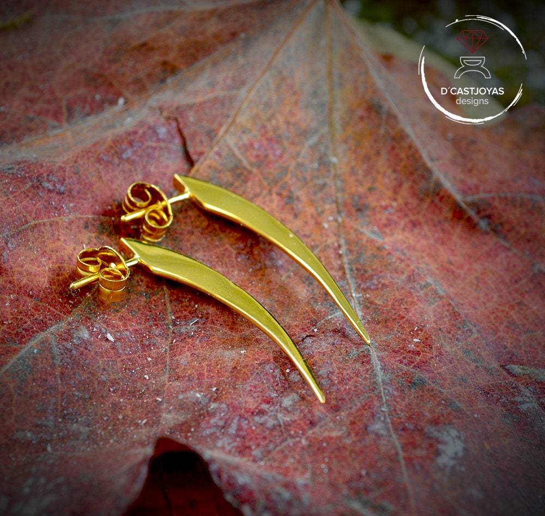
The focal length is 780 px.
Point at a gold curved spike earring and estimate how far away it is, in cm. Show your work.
Pixel: (187, 275)
Edge pixels: (85, 249), (325, 397)
Size in the image = √((325 − 85)² + (397 − 249)²) = 282 px
True size ≈ 3.7 cm
Depth = focal length × true size / size in the image = 780 × 3.7 / 282 = 10.2 cm
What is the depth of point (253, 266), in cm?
11.0
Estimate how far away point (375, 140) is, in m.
0.121
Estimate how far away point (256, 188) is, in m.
0.115
